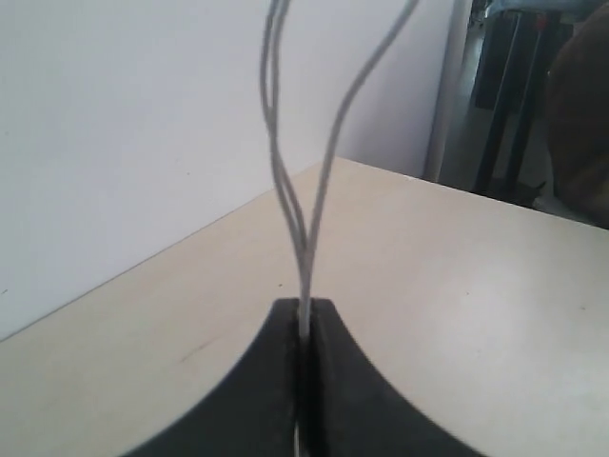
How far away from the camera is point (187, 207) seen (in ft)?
1.74

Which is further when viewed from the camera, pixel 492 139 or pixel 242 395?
pixel 492 139

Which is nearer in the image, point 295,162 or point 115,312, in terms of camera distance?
point 115,312

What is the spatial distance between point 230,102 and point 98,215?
7.72 inches

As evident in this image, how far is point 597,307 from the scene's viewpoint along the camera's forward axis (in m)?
0.47

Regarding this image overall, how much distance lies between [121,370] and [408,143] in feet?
2.86

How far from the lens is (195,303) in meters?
0.44

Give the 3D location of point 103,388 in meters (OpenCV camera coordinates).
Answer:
(-0.150, 0.137, 0.356)

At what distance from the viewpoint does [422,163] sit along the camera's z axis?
1.24 m

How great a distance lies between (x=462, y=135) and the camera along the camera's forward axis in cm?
287.1

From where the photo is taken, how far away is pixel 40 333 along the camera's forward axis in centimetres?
40.5

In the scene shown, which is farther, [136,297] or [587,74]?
[587,74]

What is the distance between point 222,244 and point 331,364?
1.503ft

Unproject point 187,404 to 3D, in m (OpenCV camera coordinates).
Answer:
(-0.084, 0.144, 0.346)

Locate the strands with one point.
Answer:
(303, 229)

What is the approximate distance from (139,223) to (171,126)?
10.4 cm

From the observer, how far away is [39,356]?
1.259 ft

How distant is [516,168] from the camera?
2.15 m
